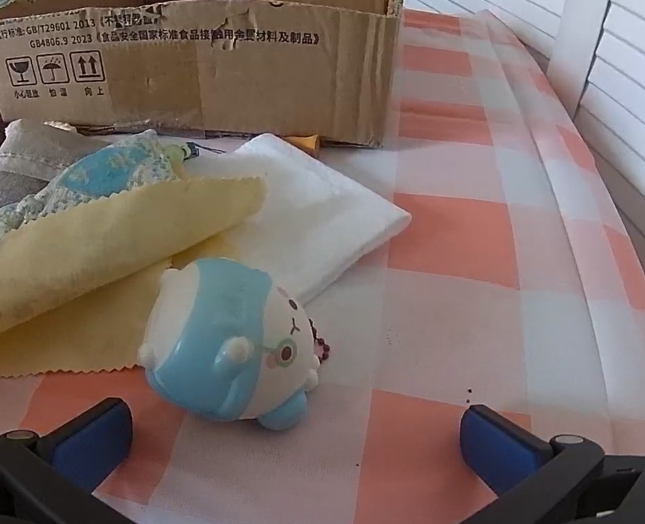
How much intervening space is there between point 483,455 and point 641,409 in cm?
8.5

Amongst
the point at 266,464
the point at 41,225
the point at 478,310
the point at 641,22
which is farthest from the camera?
the point at 641,22

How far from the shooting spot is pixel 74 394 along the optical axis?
0.501 feet

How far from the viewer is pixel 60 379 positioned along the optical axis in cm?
15.6

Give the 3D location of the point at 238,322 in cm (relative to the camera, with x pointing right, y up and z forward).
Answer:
(-2.1, -1.5, 12.8)

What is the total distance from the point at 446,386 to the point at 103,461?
109 millimetres

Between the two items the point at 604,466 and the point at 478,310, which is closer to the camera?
the point at 604,466

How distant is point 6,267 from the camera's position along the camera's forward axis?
0.153 m

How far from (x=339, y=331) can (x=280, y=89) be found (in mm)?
138

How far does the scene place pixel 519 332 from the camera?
0.182 metres

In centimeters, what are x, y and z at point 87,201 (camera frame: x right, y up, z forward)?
(-8.7, 2.3, 17.5)

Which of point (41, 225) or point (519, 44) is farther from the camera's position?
point (519, 44)

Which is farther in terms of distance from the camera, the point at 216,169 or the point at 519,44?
the point at 519,44

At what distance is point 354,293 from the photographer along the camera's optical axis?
0.628ft

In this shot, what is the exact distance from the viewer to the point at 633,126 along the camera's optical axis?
0.339 meters

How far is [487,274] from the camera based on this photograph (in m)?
0.204

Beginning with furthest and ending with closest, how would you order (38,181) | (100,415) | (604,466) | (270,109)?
(270,109)
(38,181)
(100,415)
(604,466)

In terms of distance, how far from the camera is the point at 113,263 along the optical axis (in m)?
0.167

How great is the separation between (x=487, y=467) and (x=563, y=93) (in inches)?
15.55

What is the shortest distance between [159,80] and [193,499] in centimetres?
21.4

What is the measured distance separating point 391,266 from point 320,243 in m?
0.030

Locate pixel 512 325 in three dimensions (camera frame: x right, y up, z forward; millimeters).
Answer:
(73, -24, 184)

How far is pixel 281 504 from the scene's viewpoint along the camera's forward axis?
12.9 cm
